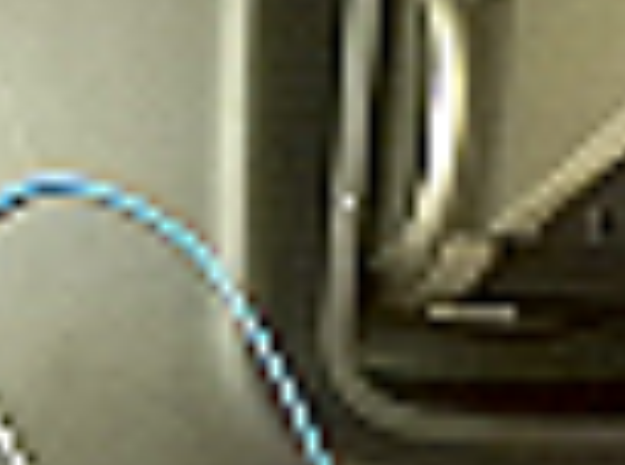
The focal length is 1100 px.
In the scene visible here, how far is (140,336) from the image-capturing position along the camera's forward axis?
38.9 centimetres

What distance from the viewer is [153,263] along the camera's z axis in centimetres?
39.3

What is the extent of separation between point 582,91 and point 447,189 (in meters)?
0.05

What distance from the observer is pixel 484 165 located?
346 millimetres

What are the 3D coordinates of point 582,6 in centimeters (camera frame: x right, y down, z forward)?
(7.6, -6.3, 32.1)

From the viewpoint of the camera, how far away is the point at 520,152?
334 millimetres

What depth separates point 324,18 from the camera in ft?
1.29

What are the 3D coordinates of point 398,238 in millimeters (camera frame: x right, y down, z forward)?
(28, 3, 365)

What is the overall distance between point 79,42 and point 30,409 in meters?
0.13

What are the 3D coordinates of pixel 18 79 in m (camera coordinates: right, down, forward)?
(-0.100, -0.051, 0.388)

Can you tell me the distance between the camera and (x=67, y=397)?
0.38 meters

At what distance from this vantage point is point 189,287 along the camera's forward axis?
0.40 meters

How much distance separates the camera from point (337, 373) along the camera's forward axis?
0.38m

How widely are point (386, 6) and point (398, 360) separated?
144mm

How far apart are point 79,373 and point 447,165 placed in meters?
0.14

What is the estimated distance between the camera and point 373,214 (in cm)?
38.4
